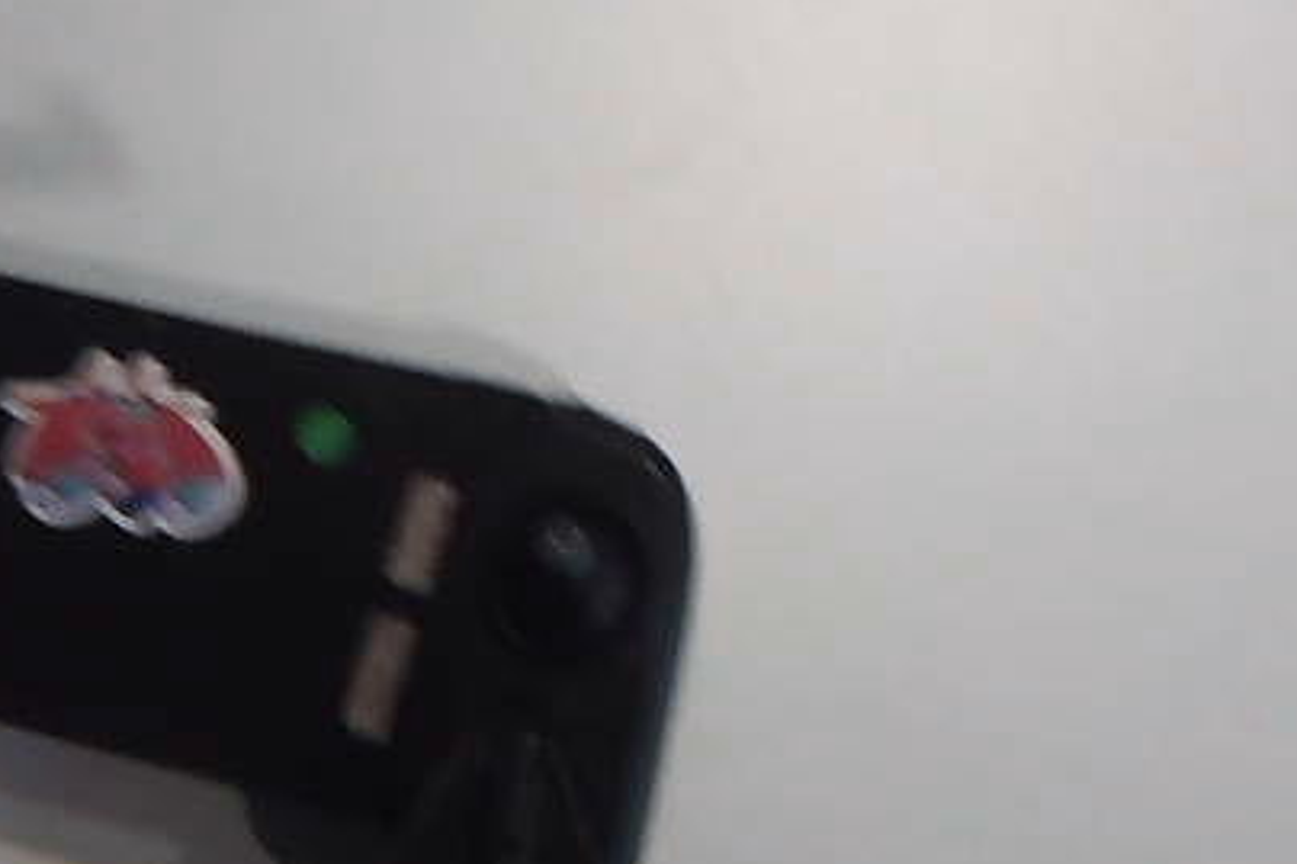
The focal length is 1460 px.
### Let me know whether the sticker near (120, 444) exceeds 0.02 metres in width. Answer yes or no.
Yes

### what depth is the sticker near (120, 444) at
0.282 metres

